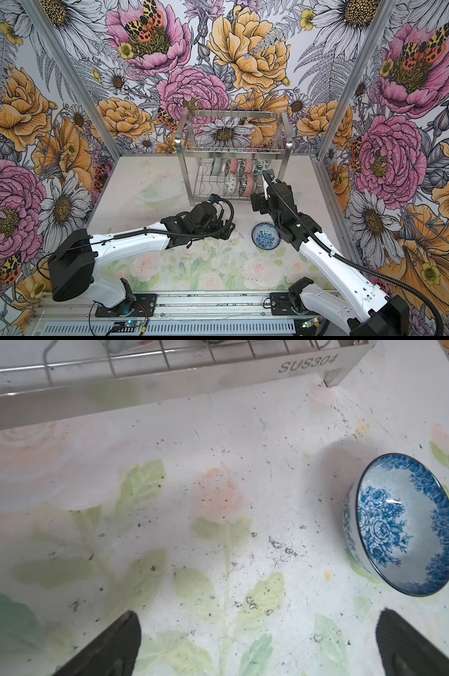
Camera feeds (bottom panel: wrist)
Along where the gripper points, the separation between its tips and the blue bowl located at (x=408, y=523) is 155 mm.
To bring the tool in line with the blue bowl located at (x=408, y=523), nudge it right.
